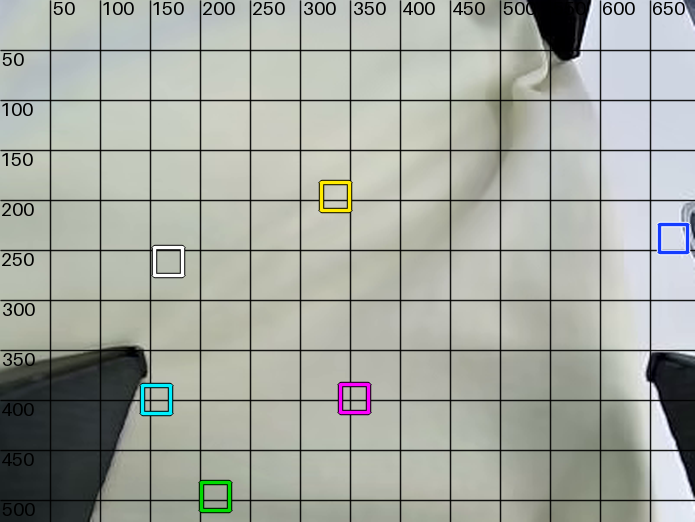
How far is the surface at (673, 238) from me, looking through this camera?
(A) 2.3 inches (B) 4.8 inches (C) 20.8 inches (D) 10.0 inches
D
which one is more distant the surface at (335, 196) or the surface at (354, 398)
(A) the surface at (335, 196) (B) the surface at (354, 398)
A
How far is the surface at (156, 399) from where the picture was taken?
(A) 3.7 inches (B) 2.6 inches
A
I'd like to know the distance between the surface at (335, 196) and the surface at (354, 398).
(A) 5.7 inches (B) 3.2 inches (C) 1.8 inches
C
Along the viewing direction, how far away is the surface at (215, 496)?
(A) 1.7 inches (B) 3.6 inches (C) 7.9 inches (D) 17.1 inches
B
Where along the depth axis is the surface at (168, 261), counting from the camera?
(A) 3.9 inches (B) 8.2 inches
A
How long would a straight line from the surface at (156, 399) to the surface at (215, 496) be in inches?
0.8 inches
